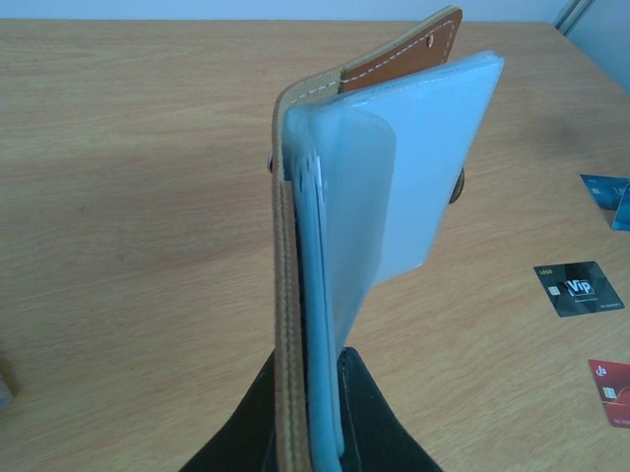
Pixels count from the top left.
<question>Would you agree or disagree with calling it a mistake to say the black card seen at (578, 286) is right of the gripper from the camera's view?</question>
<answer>disagree</answer>
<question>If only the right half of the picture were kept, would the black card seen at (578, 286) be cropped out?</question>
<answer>no</answer>
